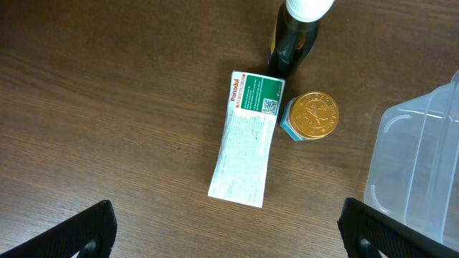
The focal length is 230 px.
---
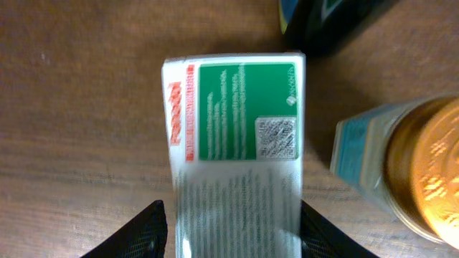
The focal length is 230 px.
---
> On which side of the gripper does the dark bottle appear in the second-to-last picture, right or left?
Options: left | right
right
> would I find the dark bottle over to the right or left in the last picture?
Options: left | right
right
